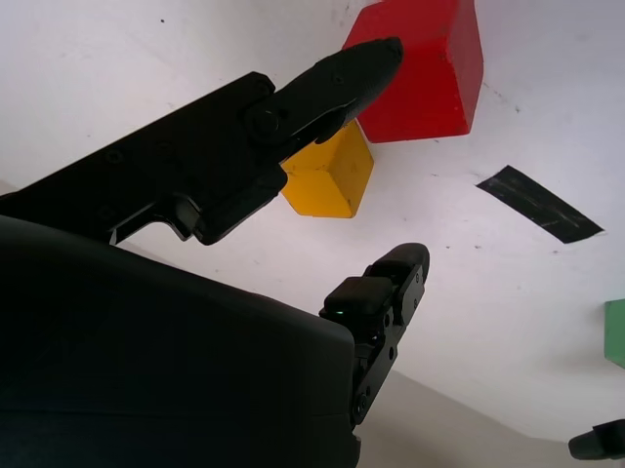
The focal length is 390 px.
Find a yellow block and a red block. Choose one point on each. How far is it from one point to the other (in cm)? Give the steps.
Yellow block: pixel (326, 180), depth: about 22.8 cm
Red block: pixel (430, 79), depth: about 14.8 cm
Offset in the image plane: about 4.8 cm
Depth offset = 22.8 - 14.8 = 8.0 cm
Straight-line distance = sqrt(offset in the image plane^2 + depth offset^2) = sqrt(4.8^2 + 8.0^2) = 9.3 cm
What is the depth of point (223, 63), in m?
0.246
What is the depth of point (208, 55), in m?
0.244
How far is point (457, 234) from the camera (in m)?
0.312
